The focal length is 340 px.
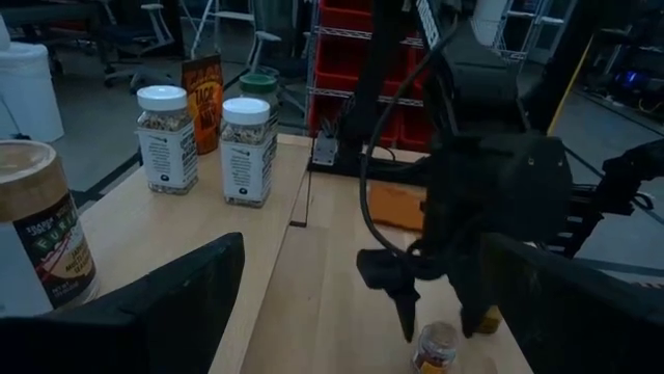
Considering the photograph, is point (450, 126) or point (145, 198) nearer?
point (450, 126)

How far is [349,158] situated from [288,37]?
110.58 inches

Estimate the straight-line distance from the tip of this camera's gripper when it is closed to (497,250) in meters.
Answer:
0.039

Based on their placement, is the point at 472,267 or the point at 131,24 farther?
the point at 131,24

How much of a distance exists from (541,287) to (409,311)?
10.91 inches

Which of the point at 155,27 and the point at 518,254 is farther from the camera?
the point at 155,27

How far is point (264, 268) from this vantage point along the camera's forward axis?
0.291 meters

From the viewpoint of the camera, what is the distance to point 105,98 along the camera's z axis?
3.021 meters

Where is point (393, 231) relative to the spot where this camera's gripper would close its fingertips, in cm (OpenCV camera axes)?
(9.4, 5.3, 48.1)

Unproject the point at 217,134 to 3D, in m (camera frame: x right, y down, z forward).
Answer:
(-0.160, -0.076, 0.458)

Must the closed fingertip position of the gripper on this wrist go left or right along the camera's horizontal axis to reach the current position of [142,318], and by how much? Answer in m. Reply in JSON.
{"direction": "left", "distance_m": 0.044}

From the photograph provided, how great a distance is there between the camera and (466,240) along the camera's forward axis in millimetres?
297

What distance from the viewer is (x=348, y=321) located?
41.7cm

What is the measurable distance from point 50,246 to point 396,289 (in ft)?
0.871

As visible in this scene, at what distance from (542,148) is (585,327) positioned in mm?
195

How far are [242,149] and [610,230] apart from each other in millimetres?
2696

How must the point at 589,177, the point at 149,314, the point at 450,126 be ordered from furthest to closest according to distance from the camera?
the point at 589,177 > the point at 450,126 > the point at 149,314

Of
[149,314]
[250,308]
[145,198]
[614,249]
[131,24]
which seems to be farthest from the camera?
[131,24]

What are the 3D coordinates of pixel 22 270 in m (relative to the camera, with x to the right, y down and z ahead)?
(-0.180, 0.046, 0.191)

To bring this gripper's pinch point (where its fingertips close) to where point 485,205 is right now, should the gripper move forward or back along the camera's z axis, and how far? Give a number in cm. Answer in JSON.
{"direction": "forward", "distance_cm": 15.6}

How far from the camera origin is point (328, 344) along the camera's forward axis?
38.8 centimetres

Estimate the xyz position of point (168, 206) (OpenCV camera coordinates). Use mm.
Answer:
(-171, 17, 344)

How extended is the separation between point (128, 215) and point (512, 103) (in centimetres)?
36.8

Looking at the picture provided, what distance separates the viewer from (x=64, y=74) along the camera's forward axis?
11.251 ft

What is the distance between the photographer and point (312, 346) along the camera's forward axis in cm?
38.3

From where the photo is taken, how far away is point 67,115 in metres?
2.637

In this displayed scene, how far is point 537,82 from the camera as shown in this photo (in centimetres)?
63.6
